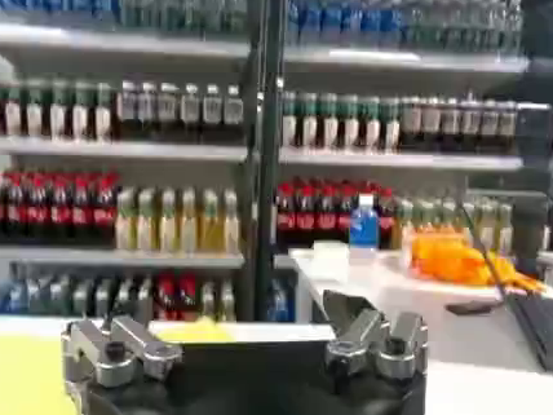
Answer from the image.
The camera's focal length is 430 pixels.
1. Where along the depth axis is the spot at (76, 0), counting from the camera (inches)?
about 49.5 in
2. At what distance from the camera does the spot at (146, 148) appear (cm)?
about 131.7 cm
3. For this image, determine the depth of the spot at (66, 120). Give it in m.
about 1.262 m
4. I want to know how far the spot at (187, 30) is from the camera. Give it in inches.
about 53.2 in
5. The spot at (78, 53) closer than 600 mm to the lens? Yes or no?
no
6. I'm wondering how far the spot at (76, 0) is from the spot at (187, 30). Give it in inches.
about 13.7 in
